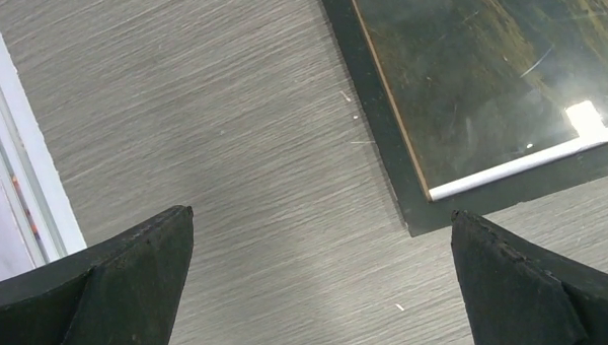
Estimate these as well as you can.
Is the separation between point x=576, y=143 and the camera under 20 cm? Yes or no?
no
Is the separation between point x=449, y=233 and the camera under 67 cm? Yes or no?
yes
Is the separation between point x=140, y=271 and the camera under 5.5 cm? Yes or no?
no
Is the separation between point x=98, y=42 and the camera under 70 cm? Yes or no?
yes
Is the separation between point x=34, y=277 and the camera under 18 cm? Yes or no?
yes
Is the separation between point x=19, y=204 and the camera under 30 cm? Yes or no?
no
